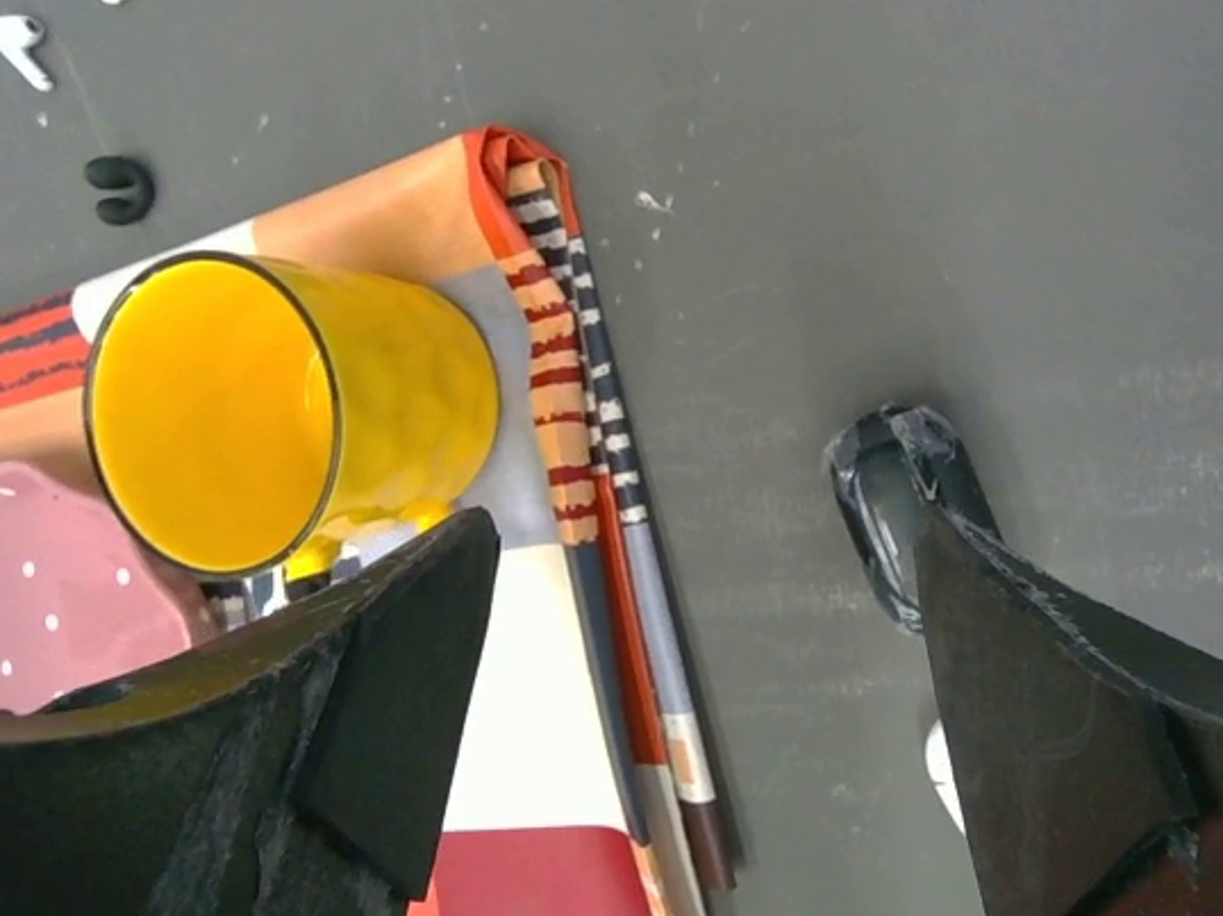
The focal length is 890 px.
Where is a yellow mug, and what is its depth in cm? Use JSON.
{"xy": [280, 405], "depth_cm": 30.3}
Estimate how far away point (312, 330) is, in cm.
22.3
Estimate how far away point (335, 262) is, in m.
0.31
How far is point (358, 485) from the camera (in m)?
0.24
